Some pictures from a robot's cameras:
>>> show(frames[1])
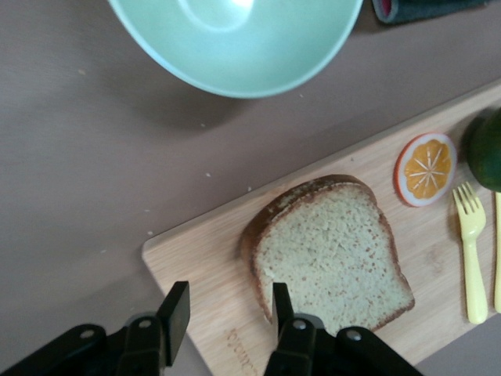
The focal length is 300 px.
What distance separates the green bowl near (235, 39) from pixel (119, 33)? The distance is about 6.4 centimetres.
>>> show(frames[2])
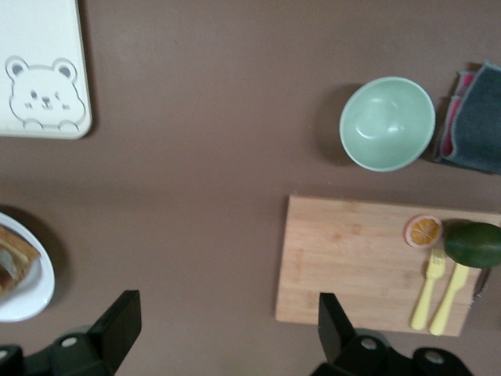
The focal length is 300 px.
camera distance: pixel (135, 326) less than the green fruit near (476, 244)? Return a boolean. True
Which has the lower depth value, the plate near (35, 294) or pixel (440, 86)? Pixel (440, 86).
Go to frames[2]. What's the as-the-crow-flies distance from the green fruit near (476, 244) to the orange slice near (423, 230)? Close to 6.9 centimetres.
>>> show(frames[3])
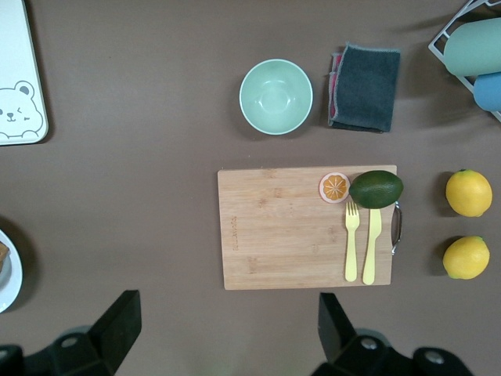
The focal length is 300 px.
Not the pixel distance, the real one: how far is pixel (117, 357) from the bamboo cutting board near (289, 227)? Approximately 46.6 centimetres.
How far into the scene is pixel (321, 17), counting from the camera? Close to 51.9 centimetres.
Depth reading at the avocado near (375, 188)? About 49.8 centimetres.
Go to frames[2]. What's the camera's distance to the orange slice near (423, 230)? Around 46.9 centimetres.
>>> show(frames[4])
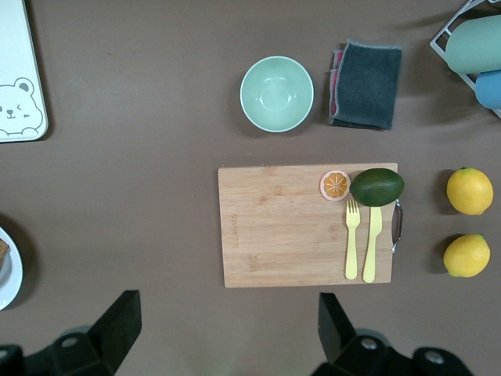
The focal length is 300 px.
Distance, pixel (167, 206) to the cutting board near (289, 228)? approx 23.7 centimetres
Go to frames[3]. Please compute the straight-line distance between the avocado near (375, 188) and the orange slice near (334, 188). About 7.8 centimetres apart.
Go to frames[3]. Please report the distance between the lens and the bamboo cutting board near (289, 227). It's 57.3 centimetres away.
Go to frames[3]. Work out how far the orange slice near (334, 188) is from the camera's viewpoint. 55.4 centimetres from the camera.
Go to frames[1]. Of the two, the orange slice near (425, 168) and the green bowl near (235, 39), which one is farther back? the orange slice
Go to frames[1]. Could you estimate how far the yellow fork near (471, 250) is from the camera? That's 26.9 centimetres.
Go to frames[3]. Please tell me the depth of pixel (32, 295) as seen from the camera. I'd estimate 62.1 centimetres.
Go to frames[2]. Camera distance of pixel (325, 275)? 50.8 centimetres from the camera.
